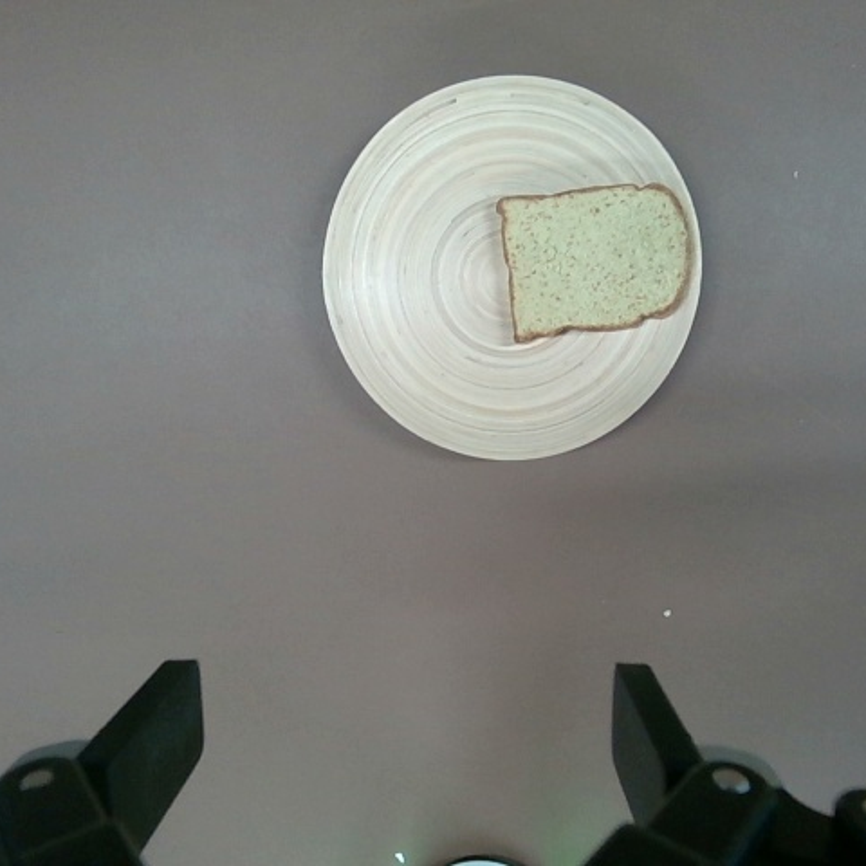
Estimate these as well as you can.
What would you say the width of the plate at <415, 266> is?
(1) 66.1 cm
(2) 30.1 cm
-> (2) 30.1 cm
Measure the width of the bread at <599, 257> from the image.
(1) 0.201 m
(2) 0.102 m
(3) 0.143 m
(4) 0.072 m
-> (3) 0.143 m
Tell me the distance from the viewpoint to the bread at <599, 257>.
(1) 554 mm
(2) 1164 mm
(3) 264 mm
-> (1) 554 mm
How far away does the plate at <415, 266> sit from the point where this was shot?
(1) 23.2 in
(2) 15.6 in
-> (1) 23.2 in
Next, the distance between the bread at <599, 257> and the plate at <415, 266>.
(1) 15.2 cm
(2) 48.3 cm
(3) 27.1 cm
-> (1) 15.2 cm
